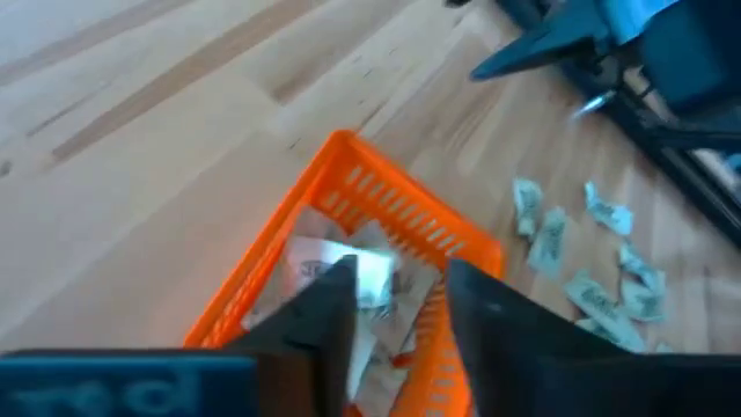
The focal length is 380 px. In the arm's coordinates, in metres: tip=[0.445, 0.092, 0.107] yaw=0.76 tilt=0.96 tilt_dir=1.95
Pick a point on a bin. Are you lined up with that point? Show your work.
Bin: pixel (381, 209)
Where the gripper would land if it went straight down: (298, 339)
Error right in the image ~ 0.029 m
Error up in the image ~ 0.066 m
Image right, in the arm's axes = (cos(yaw), sin(yaw)) = (cos(0.76), sin(0.76)) = (0.725, 0.689)
Image up, in the arm's axes = (-sin(yaw), cos(yaw)) = (-0.689, 0.725)
Move = error right * image right + error up * image up = 0.029 * (0.725, 0.689) + 0.066 * (-0.689, 0.725) = (-0.024, 0.068) m
Goal = tip + move = (0.445, 0.092) + (-0.024, 0.068) = (0.421, 0.160) m
Distance to move = sqrt((-0.024)**2 + 0.068**2) = 0.072 m
Lined up (within 0.02 m)? 0.072 >= 0.02, so no
